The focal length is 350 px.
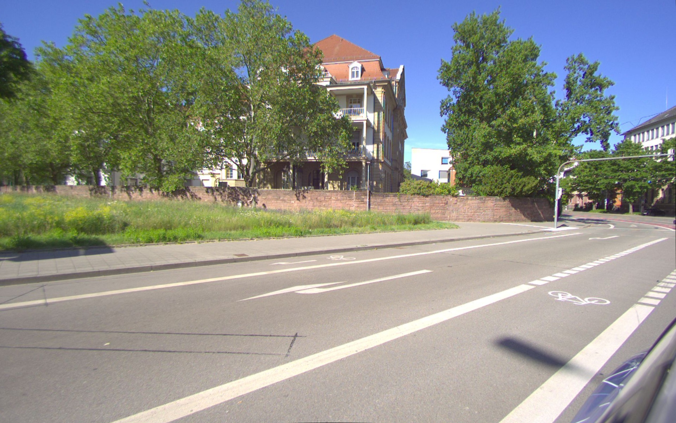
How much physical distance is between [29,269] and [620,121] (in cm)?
3803

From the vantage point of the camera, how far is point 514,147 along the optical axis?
3145cm

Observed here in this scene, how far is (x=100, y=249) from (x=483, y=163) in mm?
32108

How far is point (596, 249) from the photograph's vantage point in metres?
13.4

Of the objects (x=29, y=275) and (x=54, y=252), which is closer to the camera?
(x=29, y=275)

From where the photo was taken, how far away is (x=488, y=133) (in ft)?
109

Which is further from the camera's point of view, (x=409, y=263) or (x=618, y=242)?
(x=618, y=242)

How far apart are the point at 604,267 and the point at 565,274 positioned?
6.78 ft

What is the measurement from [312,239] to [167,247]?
5124mm

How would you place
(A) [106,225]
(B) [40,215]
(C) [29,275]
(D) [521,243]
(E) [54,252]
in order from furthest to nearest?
(D) [521,243] → (A) [106,225] → (B) [40,215] → (E) [54,252] → (C) [29,275]

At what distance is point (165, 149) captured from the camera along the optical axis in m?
28.6

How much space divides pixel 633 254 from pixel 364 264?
387 inches

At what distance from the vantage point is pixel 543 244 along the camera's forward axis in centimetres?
1476

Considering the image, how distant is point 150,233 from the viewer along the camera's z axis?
10927mm

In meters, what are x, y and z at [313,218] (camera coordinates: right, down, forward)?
(-0.99, 0.54, 17.35)

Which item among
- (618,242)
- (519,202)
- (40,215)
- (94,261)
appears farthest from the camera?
(519,202)

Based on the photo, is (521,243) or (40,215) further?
(521,243)

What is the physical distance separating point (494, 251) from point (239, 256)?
8461mm

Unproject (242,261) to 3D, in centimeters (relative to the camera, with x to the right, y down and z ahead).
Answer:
(-248, 139, 945)

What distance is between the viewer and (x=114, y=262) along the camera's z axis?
317 inches

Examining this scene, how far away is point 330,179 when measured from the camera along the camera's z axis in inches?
1722

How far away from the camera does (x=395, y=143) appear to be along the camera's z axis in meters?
52.9

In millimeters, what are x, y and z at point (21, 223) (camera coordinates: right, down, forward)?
(-9024, 445, 10103)
